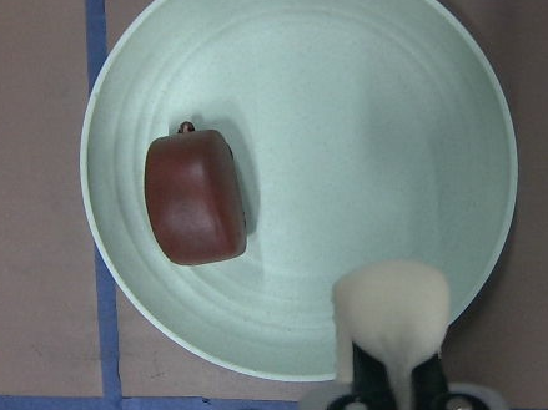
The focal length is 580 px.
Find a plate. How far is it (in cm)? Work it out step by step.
Position in the image: (355, 101)
Edges: (100, 252), (489, 68)
Size in the image = √((489 − 100)² + (252 − 68)²) = 430 px
True size ≈ 19.5 cm
Depth = focal length × true size / size in the image = 580 × 19.5 / 430 = 26.3 cm
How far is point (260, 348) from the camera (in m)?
0.28
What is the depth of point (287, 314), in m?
0.29
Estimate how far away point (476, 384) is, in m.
0.30
